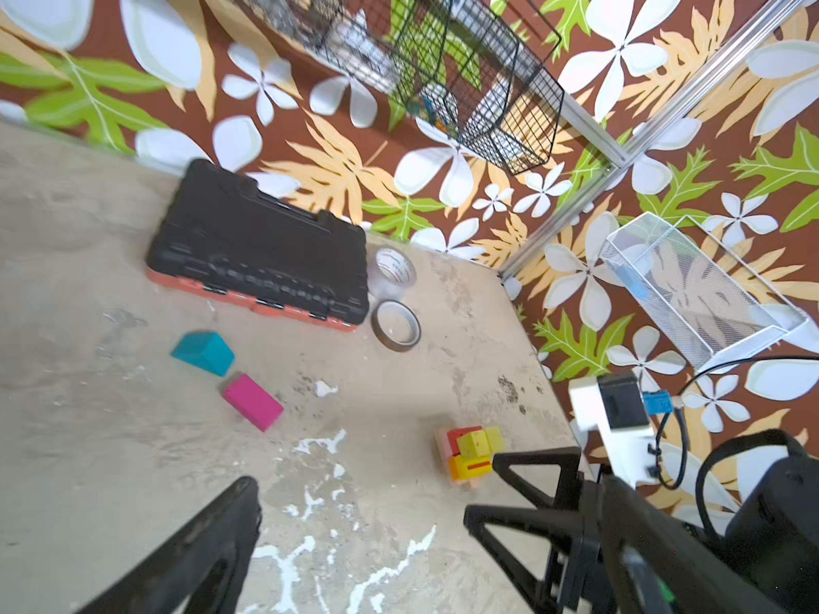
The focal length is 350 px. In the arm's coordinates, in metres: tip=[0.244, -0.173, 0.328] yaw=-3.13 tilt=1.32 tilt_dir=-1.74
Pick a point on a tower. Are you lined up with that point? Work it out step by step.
Tower: at (471, 452)
Where the gripper would land, going straight down: below the image
Offset right in the image ≈ 0.253 m
Offset up in the image ≈ 0.168 m
Image right, in the arm's axes = (cos(yaw), sin(yaw)) = (cos(-3.13), sin(-3.13)) = (-1.000, -0.012)
Image up, in the arm's axes = (-sin(yaw), cos(yaw)) = (0.012, -1.000)
Move = offset right × image right + offset up × image up = 0.253 × (-1.000, -0.012) + 0.168 × (0.012, -1.000) = (-0.251, -0.171) m
Goal = tip + move = (0.244, -0.173) + (-0.251, -0.171) = (-0.007, -0.344) m
Distance to move = √((-0.251)² + (-0.171)²) = 0.304 m
Lined up (within 0.02 m)? 0.304 ≥ 0.02, so no
